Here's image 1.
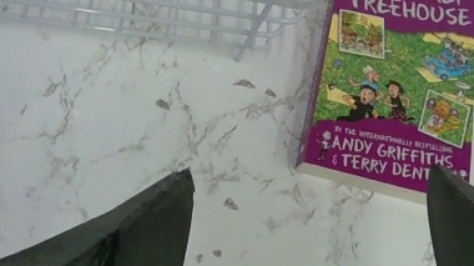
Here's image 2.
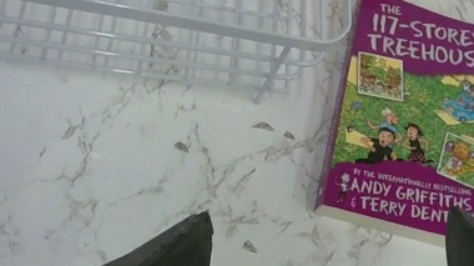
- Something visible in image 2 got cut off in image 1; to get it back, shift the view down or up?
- up
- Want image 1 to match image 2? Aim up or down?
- up
